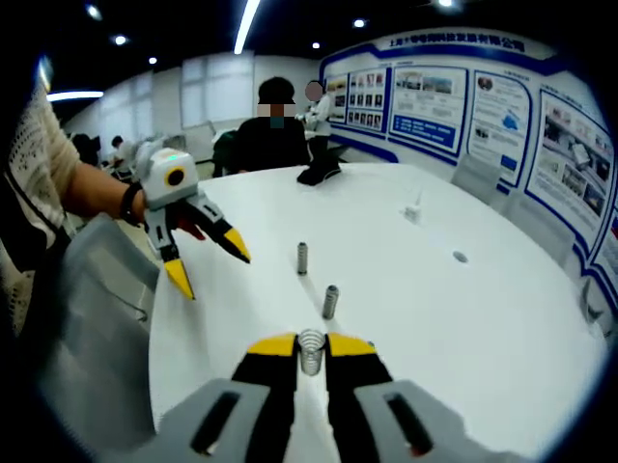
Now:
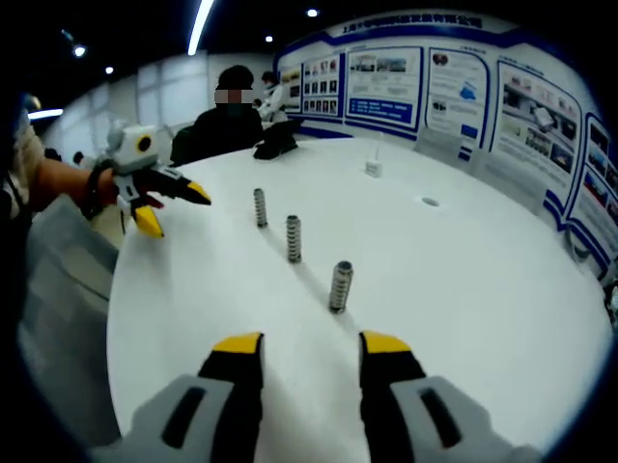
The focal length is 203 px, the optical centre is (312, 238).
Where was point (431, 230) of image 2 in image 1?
[454, 291]
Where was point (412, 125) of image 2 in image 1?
[454, 150]
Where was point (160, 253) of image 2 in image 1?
[203, 283]
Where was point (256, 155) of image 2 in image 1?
[299, 179]
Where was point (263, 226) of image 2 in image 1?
[303, 274]
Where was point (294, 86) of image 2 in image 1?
[340, 95]
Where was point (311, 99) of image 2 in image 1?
[356, 111]
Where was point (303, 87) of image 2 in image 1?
[349, 98]
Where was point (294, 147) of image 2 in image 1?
[338, 171]
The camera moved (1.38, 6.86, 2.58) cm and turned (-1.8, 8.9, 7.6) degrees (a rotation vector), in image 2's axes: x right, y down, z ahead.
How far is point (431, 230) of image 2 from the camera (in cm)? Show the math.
Match in image 1: (454, 291)
Lens distortion: too large to triangulate
Depth ≈ 30.0 cm
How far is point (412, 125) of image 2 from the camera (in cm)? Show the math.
Match in image 1: (454, 150)
Lens distortion: too large to triangulate
Depth ≈ 178.2 cm
